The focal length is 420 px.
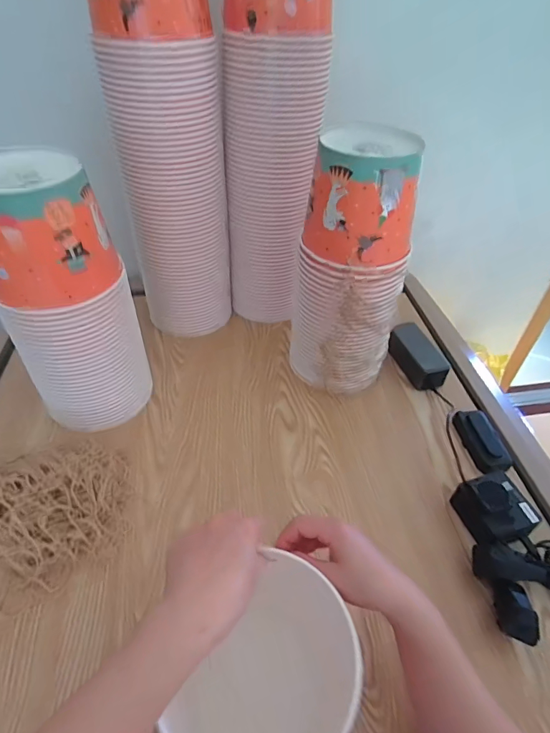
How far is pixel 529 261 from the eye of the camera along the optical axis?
1.170 meters

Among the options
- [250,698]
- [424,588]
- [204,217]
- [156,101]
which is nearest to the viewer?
[250,698]

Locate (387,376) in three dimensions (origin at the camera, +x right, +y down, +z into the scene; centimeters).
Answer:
(19.8, 1.8, 73.6)

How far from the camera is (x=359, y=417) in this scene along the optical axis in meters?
0.672

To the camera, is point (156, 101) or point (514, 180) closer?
point (156, 101)

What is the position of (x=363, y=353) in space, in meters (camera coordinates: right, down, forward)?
(0.140, -0.020, 0.657)

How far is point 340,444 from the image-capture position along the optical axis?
0.635 metres

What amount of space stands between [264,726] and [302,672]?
0.184 feet

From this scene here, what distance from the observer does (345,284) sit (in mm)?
563

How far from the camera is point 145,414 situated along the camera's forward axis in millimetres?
665

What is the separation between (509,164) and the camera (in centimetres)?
105.1

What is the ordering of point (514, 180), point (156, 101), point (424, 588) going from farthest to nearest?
point (514, 180), point (156, 101), point (424, 588)

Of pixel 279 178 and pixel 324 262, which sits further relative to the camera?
pixel 279 178

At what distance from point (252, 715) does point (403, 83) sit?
1357 mm

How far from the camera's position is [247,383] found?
0.715 m

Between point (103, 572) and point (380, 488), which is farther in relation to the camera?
point (380, 488)

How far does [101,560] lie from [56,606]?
2.42 inches

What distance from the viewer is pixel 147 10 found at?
48.7 centimetres

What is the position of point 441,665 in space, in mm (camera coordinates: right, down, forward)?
(137, 246, 344)

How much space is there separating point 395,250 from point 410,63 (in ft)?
2.825

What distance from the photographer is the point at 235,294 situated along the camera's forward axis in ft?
2.731

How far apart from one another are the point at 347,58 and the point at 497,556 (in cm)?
127.2

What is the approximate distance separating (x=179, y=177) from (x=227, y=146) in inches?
4.25
